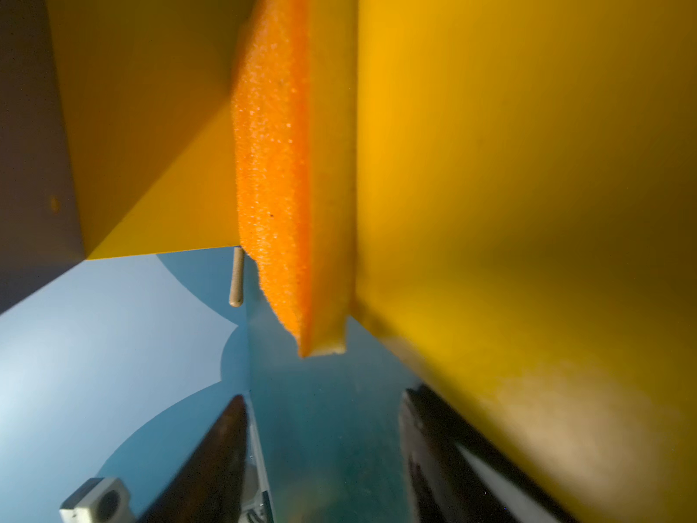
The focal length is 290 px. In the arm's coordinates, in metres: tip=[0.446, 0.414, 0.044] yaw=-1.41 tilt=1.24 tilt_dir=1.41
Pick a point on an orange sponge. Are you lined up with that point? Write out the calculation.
Orange sponge: at (294, 99)
Where the gripper would land if it went straight down: (387, 387)
Error right in the picture ≈ 0.005 m, ignoring height (the point only appears left of the landing spot because of the viewpoint)
Error up in the picture ≈ 0.085 m
Picture right, in the arm's axes = (cos(yaw), sin(yaw)) = (cos(-1.41), sin(-1.41)) = (0.160, -0.987)
Picture up, in the arm's axes = (-sin(yaw), cos(yaw)) = (0.987, 0.160)
Move = error right × picture right + error up × picture up = 0.005 × (0.160, -0.987) + 0.085 × (0.987, 0.160) = (0.085, 0.009) m
Target = tip + move = (0.446, 0.414) + (0.085, 0.009) = (0.531, 0.423) m
Distance to move = √(0.085² + 0.009²) = 0.085 m
Lined up (within 0.02 m)? 0.085 ≥ 0.02, so no
